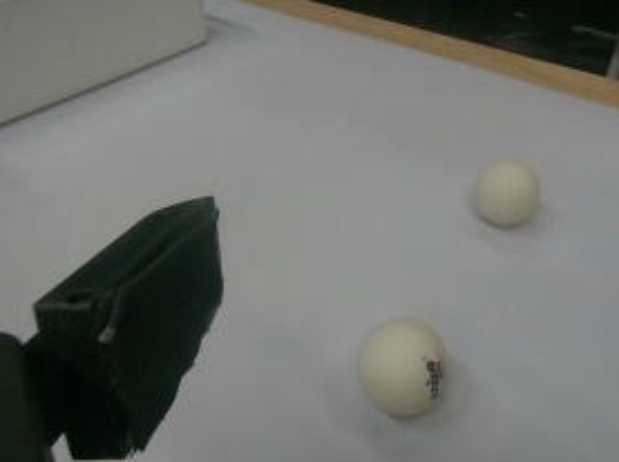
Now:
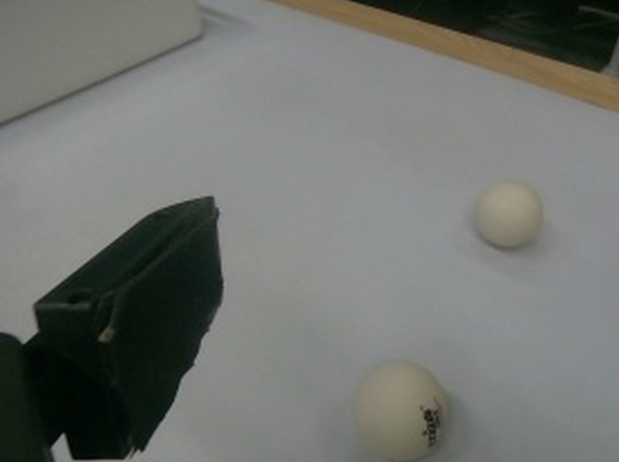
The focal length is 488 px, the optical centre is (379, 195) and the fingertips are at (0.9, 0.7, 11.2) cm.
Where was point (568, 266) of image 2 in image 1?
[565, 244]
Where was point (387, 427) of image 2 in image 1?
[389, 381]
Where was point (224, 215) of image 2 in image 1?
[224, 214]
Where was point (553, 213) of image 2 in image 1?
[549, 194]
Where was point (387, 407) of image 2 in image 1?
[389, 362]
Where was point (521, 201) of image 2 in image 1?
[519, 180]
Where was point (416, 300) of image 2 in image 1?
[417, 274]
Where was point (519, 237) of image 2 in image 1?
[517, 216]
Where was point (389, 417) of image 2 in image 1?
[390, 372]
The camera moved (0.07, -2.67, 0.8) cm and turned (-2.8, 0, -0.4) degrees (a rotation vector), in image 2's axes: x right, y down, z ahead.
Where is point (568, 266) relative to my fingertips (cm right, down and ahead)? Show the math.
Match in image 1: (565, 244)
Lens distortion: small
With the camera's turn undone = (565, 244) rotated by (2.8, 0, 0.4) degrees = (564, 221)
Shift in y = 221 - 266 = -45 px
Pixels from centre = 221 - 195 = 26 px
Depth = (focal length * move down - pixels from centre * move ahead) / shift = (488 * (-2.67) - 26 * 0.8) / (-45) = (-1302.96 - 20.8) / (-45) = -1323.76 / (-45) = 29.4 cm
Right of the camera = (x - centre x) * depth / focal length = (568 - 379) * 29.4 / 488 = 11.4 cm
Down from the camera = (y - centre y) * depth / focal length = (266 - 195) * 29.4 / 488 = 4.3 cm
Offset = (right, down, depth) - fingertips = (11.4, 4.3, 29.4) - (0.9, 0.7, 11.2) = (10.5, 3.6, 18.2) cm
Between the fingers? no
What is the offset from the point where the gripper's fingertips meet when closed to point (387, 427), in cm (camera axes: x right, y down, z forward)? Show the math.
Match in image 1: (389, 381)
Lens distortion: small
With the camera's turn undone = (389, 381) rotated by (2.8, 0, 0.4) degrees = (388, 354)
Shift in y = 354 - 427 = -73 px
Pixels from centre = 354 - 195 = 159 px
Depth = (focal length * move down - pixels from centre * move ahead) / shift = (488 * (-2.67) - 159 * 0.8) / (-73) = (-1302.96 - 127.2) / (-73) = -1430.16 / (-73) = 19.6 cm
Right of the camera = (x - centre x) * depth / focal length = (387 - 379) * 19.6 / 488 = 0.3 cm
Down from the camera = (y - centre y) * depth / focal length = (427 - 195) * 19.6 / 488 = 9.3 cm
Offset = (right, down, depth) - fingertips = (0.3, 9.3, 19.6) - (0.9, 0.7, 11.2) = (-0.6, 8.6, 8.4) cm
Between the fingers? no
